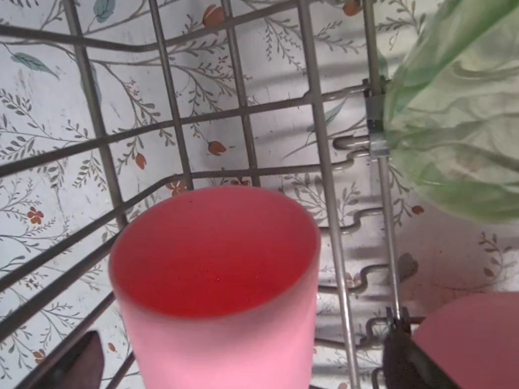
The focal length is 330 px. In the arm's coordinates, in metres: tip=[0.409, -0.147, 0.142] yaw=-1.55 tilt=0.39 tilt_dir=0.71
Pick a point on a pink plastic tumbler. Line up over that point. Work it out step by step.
Pink plastic tumbler: pixel (514, 348)
Spot straight below the gripper: (288, 210)
Offset right in the image: about 0.097 m
Offset up in the image: about -0.024 m
Image right, in the arm's axes = (cos(yaw), sin(yaw)) = (cos(-1.55), sin(-1.55)) = (0.021, -1.000)
Image up, in the arm's axes = (-sin(yaw), cos(yaw)) = (1.000, 0.021)
Move = offset right * image right + offset up * image up = 0.097 * (0.021, -1.000) + (-0.024) * (1.000, 0.021) = (-0.022, -0.098) m
Target = tip + move = (0.409, -0.147) + (-0.022, -0.098) = (0.387, -0.245) m
Distance to move = sqrt((-0.022)^2 + (-0.098)^2) = 0.100 m
Lined up to begin with (within 0.02 m)? 0.100 >= 0.02, so no
